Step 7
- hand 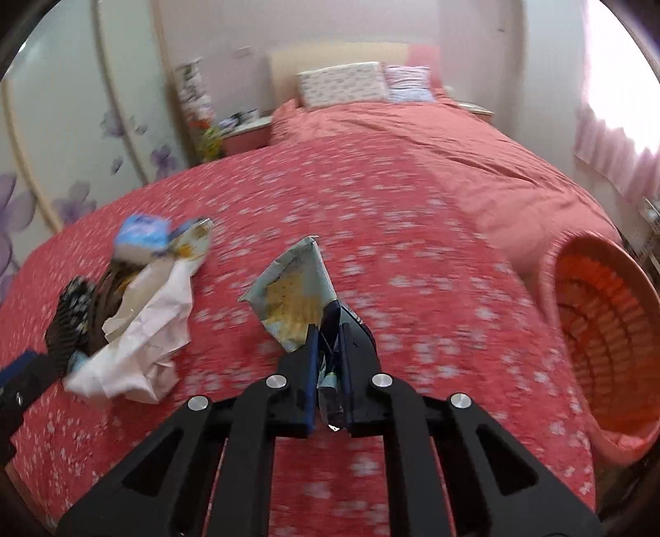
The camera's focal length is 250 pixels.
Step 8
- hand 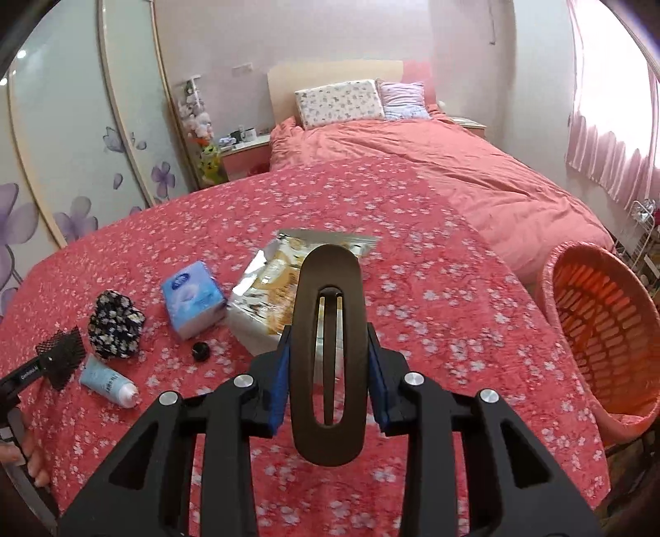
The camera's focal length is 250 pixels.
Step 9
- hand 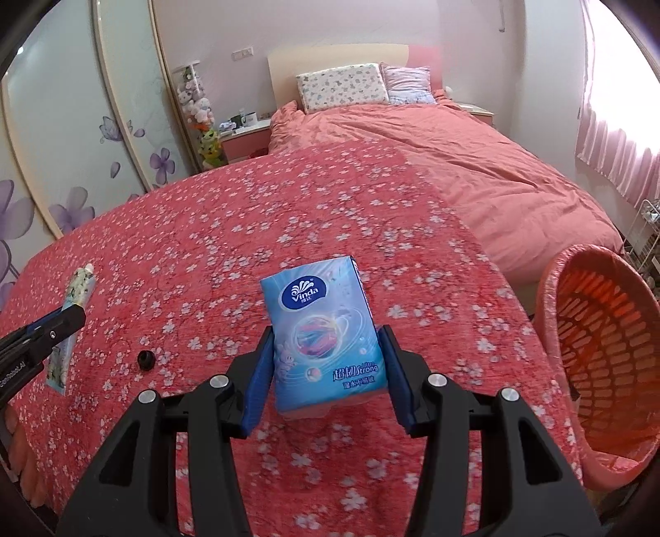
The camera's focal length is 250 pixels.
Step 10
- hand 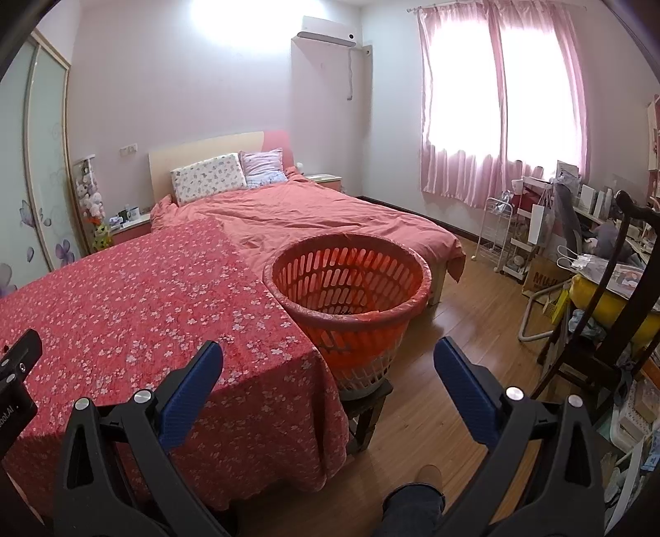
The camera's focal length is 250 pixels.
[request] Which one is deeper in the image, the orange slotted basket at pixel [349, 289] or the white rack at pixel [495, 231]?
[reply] The white rack.
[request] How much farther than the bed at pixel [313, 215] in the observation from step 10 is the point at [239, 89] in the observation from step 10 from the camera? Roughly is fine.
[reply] 0.49 meters.
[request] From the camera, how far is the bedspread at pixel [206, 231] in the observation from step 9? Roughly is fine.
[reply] 0.25 meters.
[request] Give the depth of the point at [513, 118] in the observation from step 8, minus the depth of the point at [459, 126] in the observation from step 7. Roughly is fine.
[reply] 0.70 meters.
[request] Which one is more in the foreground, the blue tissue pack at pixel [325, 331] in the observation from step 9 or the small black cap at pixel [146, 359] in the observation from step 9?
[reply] The blue tissue pack.
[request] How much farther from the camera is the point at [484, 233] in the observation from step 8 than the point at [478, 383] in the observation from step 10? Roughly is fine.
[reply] 0.54 meters.
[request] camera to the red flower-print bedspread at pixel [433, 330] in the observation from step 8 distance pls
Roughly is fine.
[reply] 0.17 meters.
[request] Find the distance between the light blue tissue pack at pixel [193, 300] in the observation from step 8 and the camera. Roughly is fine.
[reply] 0.19 meters.
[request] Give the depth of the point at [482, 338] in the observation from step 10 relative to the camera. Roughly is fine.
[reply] 1.12 meters.
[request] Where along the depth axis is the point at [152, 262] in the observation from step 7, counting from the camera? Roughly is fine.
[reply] 0.18 meters.
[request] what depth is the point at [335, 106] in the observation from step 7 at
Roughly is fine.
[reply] 1.58 meters.
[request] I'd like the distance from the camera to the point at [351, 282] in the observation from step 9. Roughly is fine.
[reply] 0.12 meters.
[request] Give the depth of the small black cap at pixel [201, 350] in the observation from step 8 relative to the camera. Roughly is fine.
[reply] 0.17 meters.
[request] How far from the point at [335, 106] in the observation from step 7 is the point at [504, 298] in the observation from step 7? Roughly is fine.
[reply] 1.87 meters.
